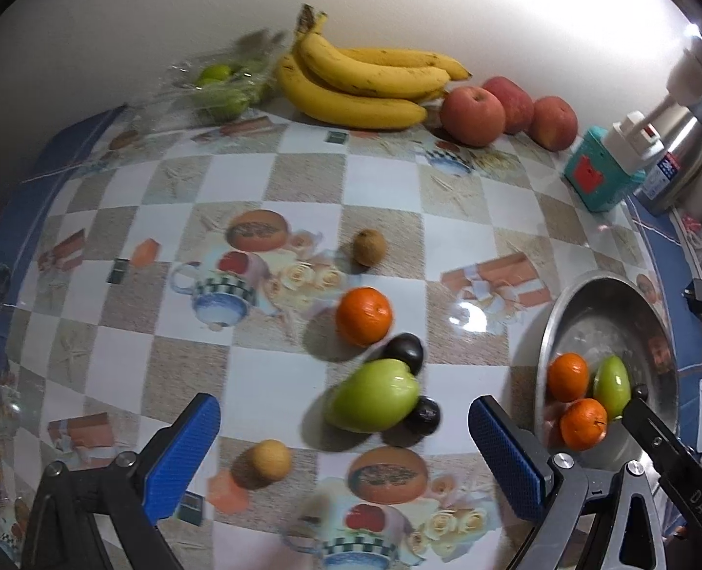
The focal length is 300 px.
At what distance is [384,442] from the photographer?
0.553 feet

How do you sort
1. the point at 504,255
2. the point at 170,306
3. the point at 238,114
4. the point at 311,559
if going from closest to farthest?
the point at 311,559
the point at 170,306
the point at 504,255
the point at 238,114

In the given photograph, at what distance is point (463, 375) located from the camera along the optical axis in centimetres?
18.9

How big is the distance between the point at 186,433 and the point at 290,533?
12.6cm

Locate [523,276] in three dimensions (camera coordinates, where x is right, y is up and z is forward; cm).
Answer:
(14.7, 0.9, 22.5)

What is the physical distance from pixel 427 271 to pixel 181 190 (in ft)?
0.766

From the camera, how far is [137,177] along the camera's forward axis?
25.1 centimetres

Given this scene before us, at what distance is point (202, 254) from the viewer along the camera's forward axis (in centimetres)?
21.7

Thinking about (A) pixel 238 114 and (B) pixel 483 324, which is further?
(A) pixel 238 114

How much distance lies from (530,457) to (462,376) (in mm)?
129

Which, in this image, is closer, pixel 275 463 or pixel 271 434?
pixel 275 463

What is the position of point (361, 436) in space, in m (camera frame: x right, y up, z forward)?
(0.007, -0.094, 0.170)

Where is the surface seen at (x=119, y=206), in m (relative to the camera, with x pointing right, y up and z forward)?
(-0.237, 0.087, 0.235)

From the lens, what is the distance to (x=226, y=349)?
7.41 inches

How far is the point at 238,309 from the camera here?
0.658 feet

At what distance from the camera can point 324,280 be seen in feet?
0.697

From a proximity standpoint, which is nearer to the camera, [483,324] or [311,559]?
[311,559]

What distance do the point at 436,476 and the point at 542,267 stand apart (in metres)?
0.194

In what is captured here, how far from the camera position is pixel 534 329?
0.206 m

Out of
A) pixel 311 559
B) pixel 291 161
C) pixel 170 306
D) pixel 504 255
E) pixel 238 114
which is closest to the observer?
pixel 311 559

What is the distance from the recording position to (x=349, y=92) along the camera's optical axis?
10.39 inches

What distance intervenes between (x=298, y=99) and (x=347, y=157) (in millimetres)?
93

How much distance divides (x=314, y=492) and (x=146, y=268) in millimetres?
216
